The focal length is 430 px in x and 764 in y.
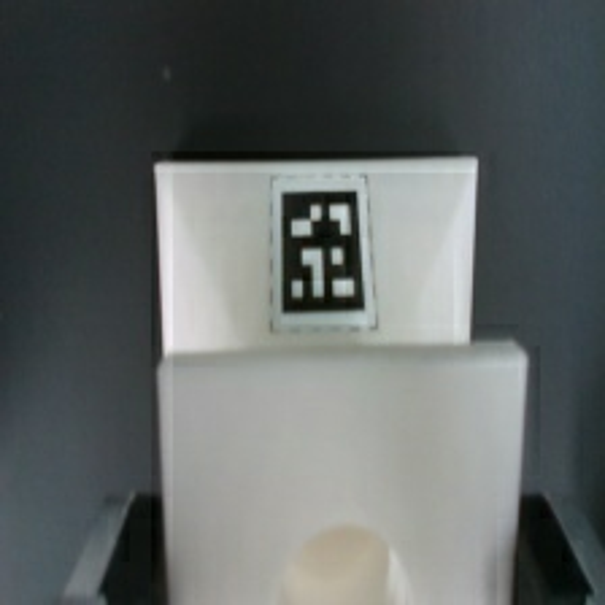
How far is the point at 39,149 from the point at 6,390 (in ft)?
0.136

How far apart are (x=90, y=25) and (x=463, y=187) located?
105 millimetres

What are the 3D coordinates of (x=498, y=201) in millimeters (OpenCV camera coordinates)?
(57, -16, 128)

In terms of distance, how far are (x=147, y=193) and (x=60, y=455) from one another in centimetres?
5.2

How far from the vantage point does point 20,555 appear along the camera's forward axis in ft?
0.432

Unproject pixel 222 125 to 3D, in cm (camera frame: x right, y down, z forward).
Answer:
(-2.4, -2.8, 12.1)

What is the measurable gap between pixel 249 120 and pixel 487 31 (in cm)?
6.9

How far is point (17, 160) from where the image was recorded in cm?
11.9

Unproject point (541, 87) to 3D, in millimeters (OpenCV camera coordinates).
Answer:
(68, -34, 125)

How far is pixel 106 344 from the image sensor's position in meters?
0.126

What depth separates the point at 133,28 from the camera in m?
0.117

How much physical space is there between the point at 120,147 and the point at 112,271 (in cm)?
2.0

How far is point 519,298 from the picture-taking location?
0.132 meters

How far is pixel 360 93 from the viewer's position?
4.82 inches

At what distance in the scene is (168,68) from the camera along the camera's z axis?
0.119 m

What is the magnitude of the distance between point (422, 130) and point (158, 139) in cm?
7.6

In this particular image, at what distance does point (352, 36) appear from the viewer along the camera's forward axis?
0.396 feet

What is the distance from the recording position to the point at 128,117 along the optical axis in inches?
4.70
